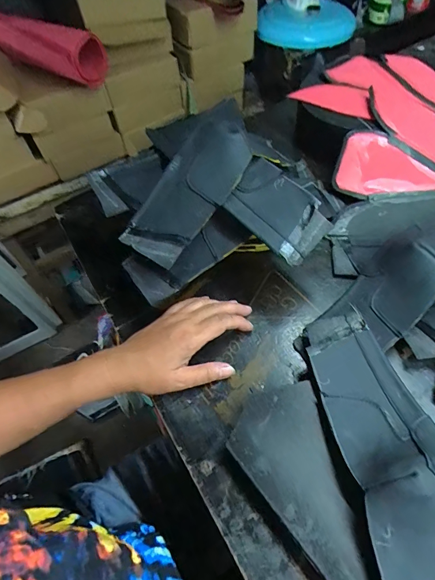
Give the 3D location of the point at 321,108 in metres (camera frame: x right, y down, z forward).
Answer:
(0.165, -0.288, 0.569)

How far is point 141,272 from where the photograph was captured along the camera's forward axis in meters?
0.423

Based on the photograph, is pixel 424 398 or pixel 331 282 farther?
pixel 331 282

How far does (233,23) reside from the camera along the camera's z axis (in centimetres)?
95.4

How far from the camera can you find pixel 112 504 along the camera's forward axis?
43.3 cm

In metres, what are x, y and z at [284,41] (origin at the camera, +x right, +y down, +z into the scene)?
(0.198, -0.734, 1.061)

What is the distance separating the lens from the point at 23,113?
2.930ft

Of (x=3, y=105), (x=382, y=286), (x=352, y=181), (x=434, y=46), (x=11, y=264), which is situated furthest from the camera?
(x=11, y=264)

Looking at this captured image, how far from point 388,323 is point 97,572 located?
35.1cm

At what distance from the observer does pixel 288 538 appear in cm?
30.7

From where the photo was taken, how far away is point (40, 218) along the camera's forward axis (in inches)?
41.51

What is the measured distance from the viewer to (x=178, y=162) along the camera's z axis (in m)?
0.414

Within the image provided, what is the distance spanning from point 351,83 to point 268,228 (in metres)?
0.333

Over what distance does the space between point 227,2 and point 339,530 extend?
110.4 centimetres

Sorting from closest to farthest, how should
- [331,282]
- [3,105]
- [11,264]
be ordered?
[331,282], [3,105], [11,264]

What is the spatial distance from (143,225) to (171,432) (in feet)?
0.727

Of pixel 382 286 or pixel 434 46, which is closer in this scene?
pixel 382 286

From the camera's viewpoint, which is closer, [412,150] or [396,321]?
[396,321]

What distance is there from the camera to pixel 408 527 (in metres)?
0.267

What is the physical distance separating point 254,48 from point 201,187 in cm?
88.8

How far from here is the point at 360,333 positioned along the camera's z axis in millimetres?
383

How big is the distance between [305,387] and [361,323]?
3.75 inches

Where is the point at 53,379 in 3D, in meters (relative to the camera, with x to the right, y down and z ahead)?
(-0.162, 0.088, 0.356)
